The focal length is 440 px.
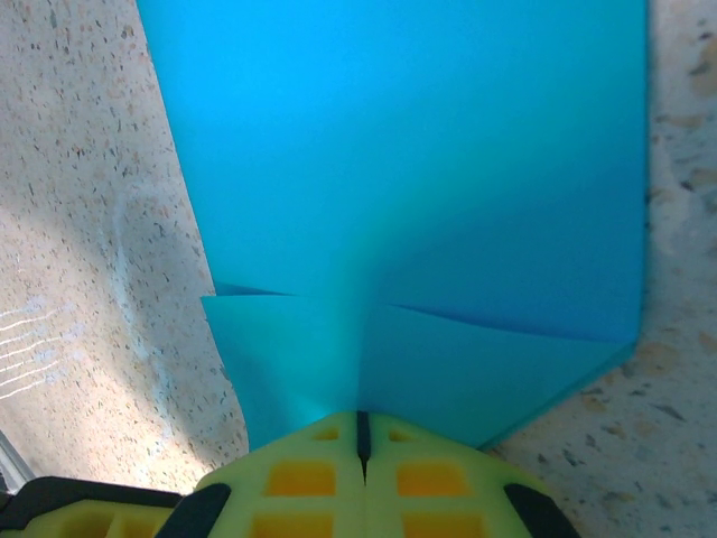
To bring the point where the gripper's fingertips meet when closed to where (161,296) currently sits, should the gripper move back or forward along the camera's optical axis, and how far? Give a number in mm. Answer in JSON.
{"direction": "forward", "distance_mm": 46}

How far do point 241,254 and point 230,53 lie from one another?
43mm

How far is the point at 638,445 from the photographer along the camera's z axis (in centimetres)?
6.0

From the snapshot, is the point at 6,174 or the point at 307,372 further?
the point at 6,174

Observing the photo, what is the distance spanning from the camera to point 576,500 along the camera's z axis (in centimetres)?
6.9

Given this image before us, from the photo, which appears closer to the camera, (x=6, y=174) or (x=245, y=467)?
(x=245, y=467)

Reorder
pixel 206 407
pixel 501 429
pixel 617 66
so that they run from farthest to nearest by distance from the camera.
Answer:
1. pixel 206 407
2. pixel 501 429
3. pixel 617 66

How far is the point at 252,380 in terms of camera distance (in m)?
0.117

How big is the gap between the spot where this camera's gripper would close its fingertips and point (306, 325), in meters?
0.027

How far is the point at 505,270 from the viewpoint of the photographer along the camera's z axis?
6.4 centimetres

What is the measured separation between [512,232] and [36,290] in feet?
0.841

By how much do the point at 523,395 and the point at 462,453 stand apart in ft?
0.046

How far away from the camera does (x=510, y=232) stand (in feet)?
0.204

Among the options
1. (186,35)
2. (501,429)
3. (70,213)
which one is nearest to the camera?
(501,429)

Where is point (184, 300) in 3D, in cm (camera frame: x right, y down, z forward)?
(-5.2, 0.8, 13.0)

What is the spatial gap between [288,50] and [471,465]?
0.076 metres

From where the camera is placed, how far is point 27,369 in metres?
0.305

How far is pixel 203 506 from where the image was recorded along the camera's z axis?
5.7 cm

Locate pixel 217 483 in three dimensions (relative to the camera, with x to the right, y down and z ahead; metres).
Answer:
(-0.021, 0.030, 0.063)

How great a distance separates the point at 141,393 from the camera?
0.578 feet

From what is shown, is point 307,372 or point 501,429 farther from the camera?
point 307,372

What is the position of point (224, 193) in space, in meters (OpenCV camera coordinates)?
(-0.031, -0.019, 0.101)

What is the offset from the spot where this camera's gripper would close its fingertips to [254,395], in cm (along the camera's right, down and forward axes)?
(-3.0, -0.2, 2.6)

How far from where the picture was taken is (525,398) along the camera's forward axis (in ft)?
0.222

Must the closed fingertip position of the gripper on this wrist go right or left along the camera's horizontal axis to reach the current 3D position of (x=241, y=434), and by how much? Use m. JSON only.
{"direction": "left", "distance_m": 0.037}

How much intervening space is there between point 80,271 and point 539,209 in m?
0.185
